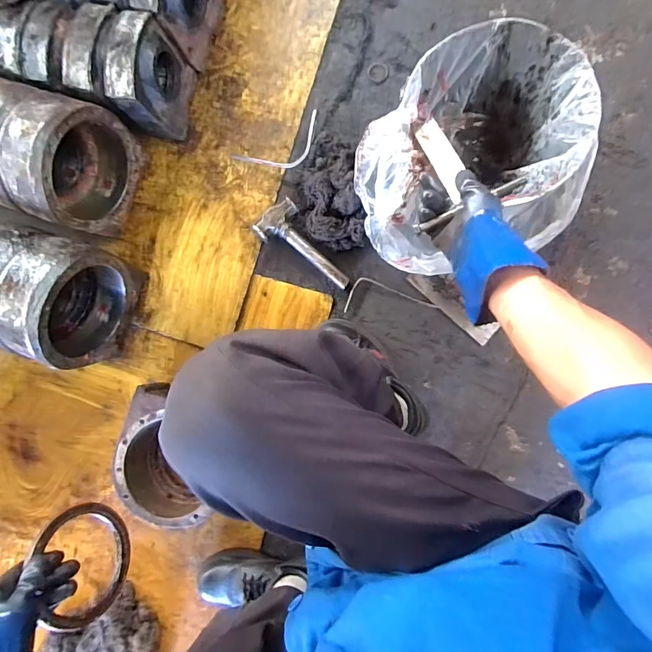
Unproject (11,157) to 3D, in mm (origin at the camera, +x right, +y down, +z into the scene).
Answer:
(-519, -279, 681)

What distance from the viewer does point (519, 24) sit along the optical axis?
2.069 ft

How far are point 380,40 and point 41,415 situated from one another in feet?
3.510

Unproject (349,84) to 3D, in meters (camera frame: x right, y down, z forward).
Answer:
(0.048, -0.494, 0.845)

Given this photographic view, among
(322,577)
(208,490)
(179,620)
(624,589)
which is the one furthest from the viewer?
(179,620)

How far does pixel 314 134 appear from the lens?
822mm

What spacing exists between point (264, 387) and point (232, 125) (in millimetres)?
740

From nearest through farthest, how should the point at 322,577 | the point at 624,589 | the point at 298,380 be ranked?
the point at 624,589 → the point at 298,380 → the point at 322,577

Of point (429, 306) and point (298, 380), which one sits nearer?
point (298, 380)

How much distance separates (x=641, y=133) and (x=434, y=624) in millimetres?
907

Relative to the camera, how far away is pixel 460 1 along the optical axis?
2.680 feet

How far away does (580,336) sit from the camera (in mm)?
390

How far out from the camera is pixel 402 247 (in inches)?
30.24

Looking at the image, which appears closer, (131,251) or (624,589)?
(624,589)

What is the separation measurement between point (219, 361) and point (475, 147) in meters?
0.697

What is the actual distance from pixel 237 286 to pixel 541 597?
0.719 metres

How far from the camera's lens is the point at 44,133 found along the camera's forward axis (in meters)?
0.665

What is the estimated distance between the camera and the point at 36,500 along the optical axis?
2.879 ft

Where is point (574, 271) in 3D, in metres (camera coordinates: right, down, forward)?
(0.467, -0.102, 0.775)

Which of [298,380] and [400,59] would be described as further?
[400,59]

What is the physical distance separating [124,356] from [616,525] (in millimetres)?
883

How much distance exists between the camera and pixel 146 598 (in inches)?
32.25

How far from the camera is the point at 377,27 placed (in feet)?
2.762
